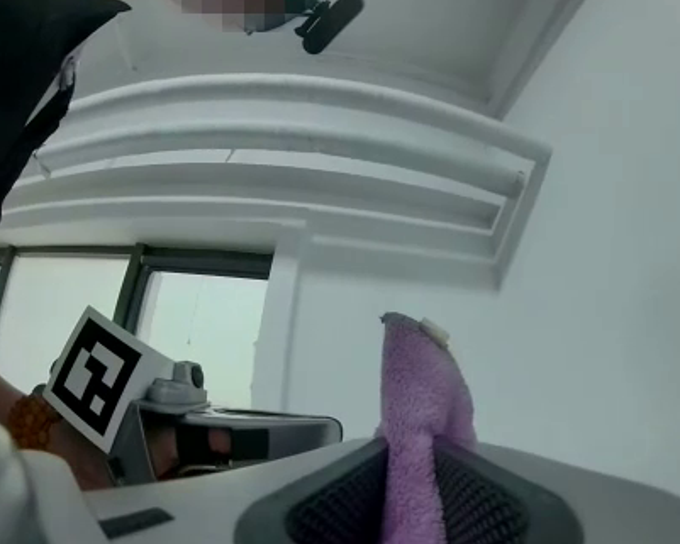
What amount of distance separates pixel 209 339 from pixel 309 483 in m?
1.325

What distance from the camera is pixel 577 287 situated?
56.9 centimetres

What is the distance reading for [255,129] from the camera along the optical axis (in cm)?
96.1

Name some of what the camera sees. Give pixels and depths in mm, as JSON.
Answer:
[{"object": "cloth", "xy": [418, 460], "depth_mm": 83}]

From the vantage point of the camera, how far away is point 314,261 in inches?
43.08

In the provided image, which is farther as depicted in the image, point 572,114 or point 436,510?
point 572,114

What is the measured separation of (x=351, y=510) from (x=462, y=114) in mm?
1017

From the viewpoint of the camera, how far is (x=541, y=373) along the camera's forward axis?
66.2 cm

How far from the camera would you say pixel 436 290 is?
41.00 inches

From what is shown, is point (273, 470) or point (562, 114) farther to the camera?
point (562, 114)

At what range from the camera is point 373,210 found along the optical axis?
118.0 cm

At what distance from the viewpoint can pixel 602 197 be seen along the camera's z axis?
495mm

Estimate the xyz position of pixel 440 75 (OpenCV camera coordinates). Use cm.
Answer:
(58.3, -136.7, 147.1)

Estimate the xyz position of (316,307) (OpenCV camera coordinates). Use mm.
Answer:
(-96, 139, 1026)

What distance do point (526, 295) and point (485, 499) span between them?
3.342 ft

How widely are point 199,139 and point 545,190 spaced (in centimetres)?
136.2

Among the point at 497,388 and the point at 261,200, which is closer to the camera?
the point at 497,388

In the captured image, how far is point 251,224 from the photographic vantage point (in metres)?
1.152
